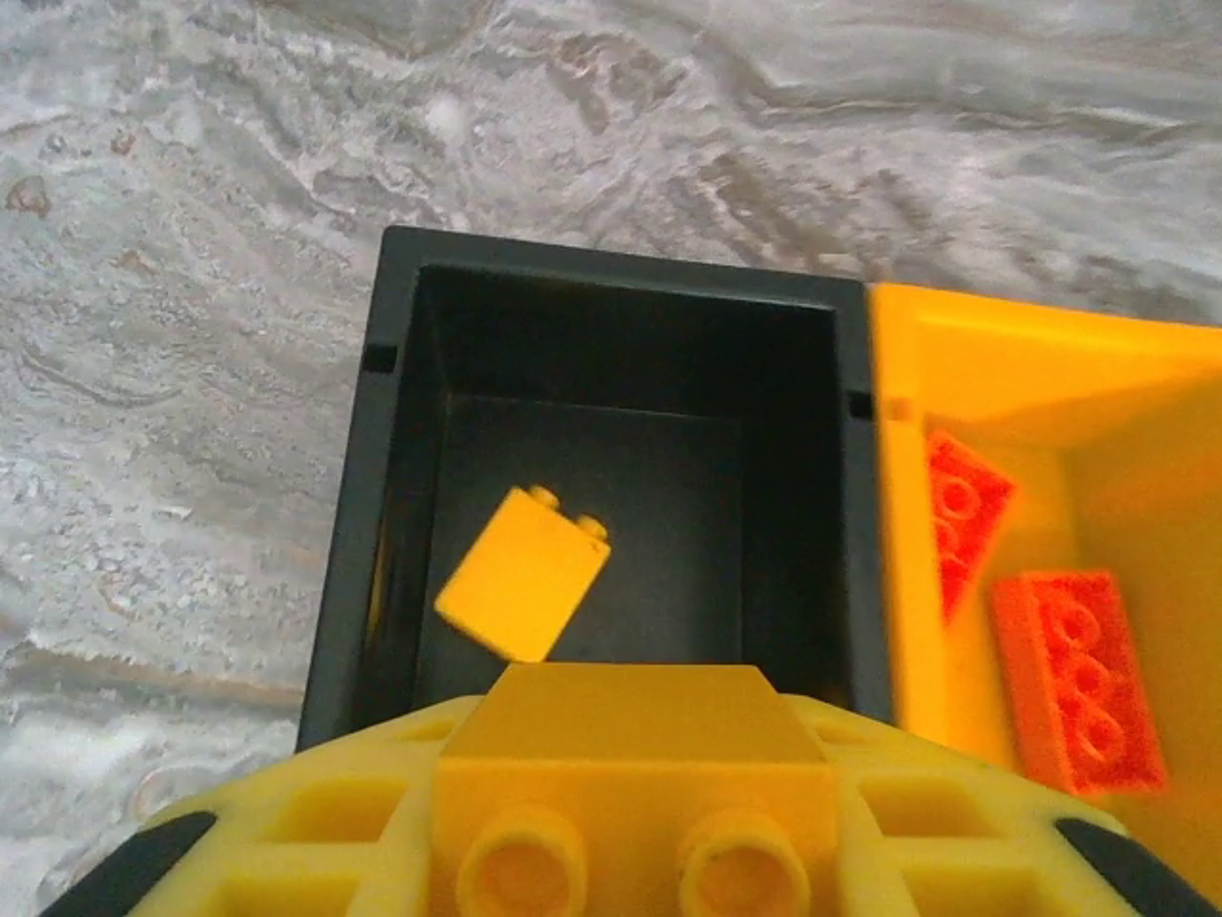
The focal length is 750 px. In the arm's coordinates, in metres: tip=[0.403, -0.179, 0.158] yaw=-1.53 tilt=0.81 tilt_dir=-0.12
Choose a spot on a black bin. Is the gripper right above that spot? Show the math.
Black bin: at (611, 272)
Where the gripper would land: (630, 741)
Offset right in the picture ≈ 0.005 m (as if seen from straight overhead; perspective puts the point's pixel left of the landing spot)
Offset up in the picture ≈ 0.105 m
Picture right, in the arm's axes = (cos(yaw), sin(yaw)) = (cos(-1.53), sin(-1.53)) = (0.041, -0.999)
Picture up, in the arm's axes = (-sin(yaw), cos(yaw)) = (0.999, 0.041)
Move = offset right · picture right + offset up · picture up = 0.005 · (0.041, -0.999) + 0.105 · (0.999, 0.041) = (0.105, -0.001) m
New position = tip + move = (0.403, -0.179) + (0.105, -0.001) = (0.508, -0.180) m
Length of the move = √(0.105² + (-0.001)²) = 0.105 m
Lined up (within 0.02 m)? 0.105 ≥ 0.02, so no
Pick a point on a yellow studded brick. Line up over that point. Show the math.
Yellow studded brick: at (640, 717)
Where the gripper would land: (630, 741)
Offset right in the picture ≈ -0.004 m
Offset up in the picture ≈ 0.002 m
Picture right, in the arm's axes = (cos(yaw), sin(yaw)) = (cos(-1.53), sin(-1.53)) = (0.041, -0.999)
Picture up, in the arm's axes = (-sin(yaw), cos(yaw)) = (0.999, 0.041)
Move = offset right · picture right + offset up · picture up = -0.004 · (0.041, -0.999) + 0.002 · (0.999, 0.041) = (0.002, 0.004) m
New position = tip + move = (0.403, -0.179) + (0.002, 0.004) = (0.405, -0.175) m
Length of the move = √(0.002² + 0.004²) = 0.004 m
Lined up before the move (within 0.02 m)? 0.004 < 0.02, so yes
